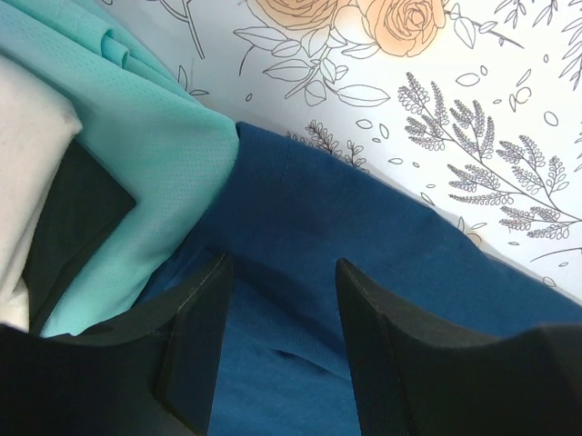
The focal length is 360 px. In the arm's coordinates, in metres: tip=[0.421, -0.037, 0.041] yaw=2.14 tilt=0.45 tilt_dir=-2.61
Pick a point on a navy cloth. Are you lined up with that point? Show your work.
Navy cloth: at (294, 211)
Going straight down, the gripper lands at: (280, 250)
Gap right in the image ≈ 0.007 m
Gap up in the image ≈ 0.020 m
Image right, in the arm's axes = (cos(yaw), sin(yaw)) = (cos(2.14), sin(2.14)) = (-0.539, 0.842)
Image up, in the arm's axes = (-sin(yaw), cos(yaw)) = (-0.842, -0.539)
Move = gap right × image right + gap up × image up = 0.007 × (-0.539, 0.842) + 0.020 × (-0.842, -0.539) = (-0.021, -0.005) m
Target = tip + move = (0.421, -0.037) + (-0.021, -0.005) = (0.400, -0.042) m
Distance to move = √((-0.021)² + (-0.005)²) = 0.022 m
Lined up (within 0.02 m)? 0.022 ≥ 0.02, so no
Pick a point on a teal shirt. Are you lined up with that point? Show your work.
Teal shirt: at (166, 147)
Going straight down, the gripper lands at: (280, 250)
Gap right in the image ≈ -0.041 m
Gap up in the image ≈ 0.050 m
Image right, in the arm's axes = (cos(yaw), sin(yaw)) = (cos(2.14), sin(2.14)) = (-0.539, 0.842)
Image up, in the arm's axes = (-sin(yaw), cos(yaw)) = (-0.842, -0.539)
Move = gap right × image right + gap up × image up = -0.041 × (-0.539, 0.842) + 0.050 × (-0.842, -0.539) = (-0.020, -0.061) m
Target = tip + move = (0.421, -0.037) + (-0.020, -0.061) = (0.401, -0.098) m
Distance to move = √((-0.020)² + (-0.061)²) = 0.064 m
Lined up (within 0.02 m)? 0.064 ≥ 0.02, so no
